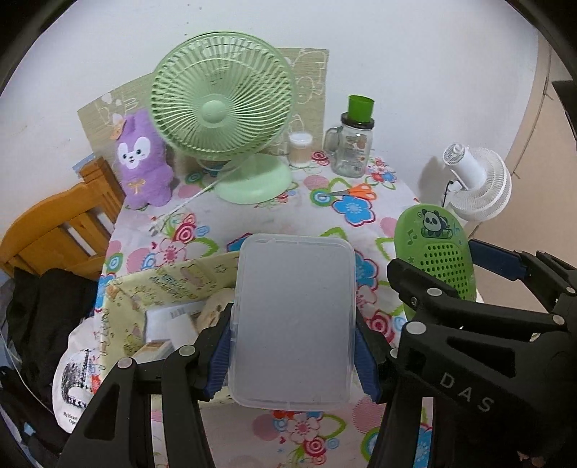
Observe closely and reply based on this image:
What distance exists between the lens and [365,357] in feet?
0.26

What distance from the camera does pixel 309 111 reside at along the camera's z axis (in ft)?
1.52

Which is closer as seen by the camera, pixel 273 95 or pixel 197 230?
pixel 273 95

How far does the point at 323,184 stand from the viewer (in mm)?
464

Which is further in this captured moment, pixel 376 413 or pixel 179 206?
pixel 179 206

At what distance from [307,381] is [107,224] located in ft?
2.44

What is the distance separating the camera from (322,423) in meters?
0.21

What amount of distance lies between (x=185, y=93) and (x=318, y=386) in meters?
0.32

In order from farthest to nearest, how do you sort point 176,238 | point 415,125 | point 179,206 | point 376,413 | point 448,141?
point 448,141 > point 415,125 > point 179,206 > point 176,238 > point 376,413

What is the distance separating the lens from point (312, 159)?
53.2 cm

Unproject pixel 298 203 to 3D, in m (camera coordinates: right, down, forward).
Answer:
(0.016, -0.095, 0.428)

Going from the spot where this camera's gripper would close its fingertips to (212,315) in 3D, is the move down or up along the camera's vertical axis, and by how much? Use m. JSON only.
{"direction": "down", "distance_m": 0.047}

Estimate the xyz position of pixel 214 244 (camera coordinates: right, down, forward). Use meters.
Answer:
(-0.132, -0.011, 0.371)

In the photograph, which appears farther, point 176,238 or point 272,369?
point 176,238

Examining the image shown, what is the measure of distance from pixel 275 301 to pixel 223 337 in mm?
28

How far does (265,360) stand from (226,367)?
17 millimetres

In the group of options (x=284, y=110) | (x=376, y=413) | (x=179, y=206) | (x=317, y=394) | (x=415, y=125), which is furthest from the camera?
(x=415, y=125)

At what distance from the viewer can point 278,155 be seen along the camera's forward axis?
532 mm

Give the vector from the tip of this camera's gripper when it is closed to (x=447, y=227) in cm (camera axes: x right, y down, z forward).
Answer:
(11.4, -5.2, 0.0)

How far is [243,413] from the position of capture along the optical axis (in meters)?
0.22

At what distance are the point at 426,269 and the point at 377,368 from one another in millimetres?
81

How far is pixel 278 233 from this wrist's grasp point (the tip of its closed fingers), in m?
0.26

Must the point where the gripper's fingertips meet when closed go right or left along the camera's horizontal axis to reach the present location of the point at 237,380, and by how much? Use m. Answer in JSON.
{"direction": "left", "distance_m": 0.024}

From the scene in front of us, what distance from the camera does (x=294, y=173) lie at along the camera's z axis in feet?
1.61

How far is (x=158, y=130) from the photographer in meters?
0.26

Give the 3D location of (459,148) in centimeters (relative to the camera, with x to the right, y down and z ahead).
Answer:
(52.8, -32.1, 48.4)

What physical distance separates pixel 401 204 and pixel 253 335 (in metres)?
0.45
